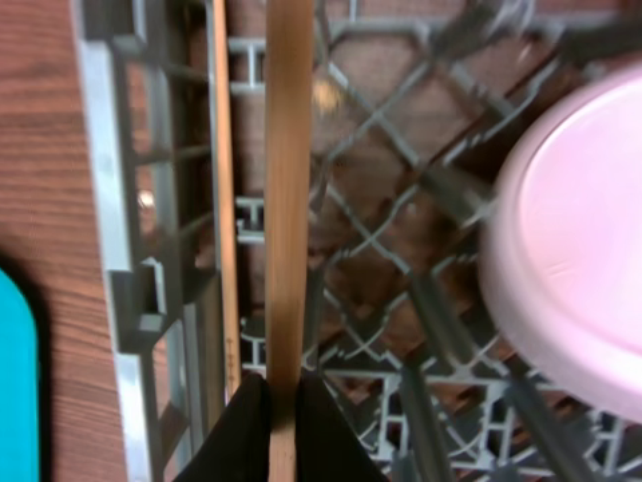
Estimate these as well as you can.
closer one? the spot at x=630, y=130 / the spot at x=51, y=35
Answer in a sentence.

The spot at x=630, y=130 is closer to the camera.

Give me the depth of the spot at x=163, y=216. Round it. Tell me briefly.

Roughly 15 centimeters from the viewpoint.

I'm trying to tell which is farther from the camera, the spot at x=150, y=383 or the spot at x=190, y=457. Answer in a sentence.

The farther one is the spot at x=190, y=457.

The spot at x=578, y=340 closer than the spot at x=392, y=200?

Yes.

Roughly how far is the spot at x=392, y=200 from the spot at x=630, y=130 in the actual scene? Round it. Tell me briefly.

Around 10 centimeters, point to point.

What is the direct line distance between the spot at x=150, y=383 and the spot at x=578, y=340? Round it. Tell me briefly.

Somewhere around 14 centimeters.

